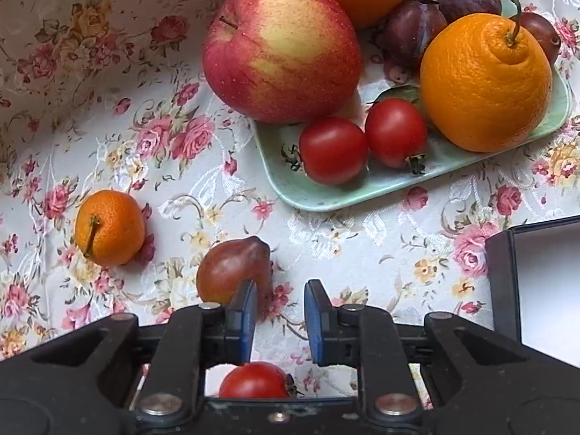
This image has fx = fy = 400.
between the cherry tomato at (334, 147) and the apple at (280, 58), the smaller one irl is the cherry tomato.
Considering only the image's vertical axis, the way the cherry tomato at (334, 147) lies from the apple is down.
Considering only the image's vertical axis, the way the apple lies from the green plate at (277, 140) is up.
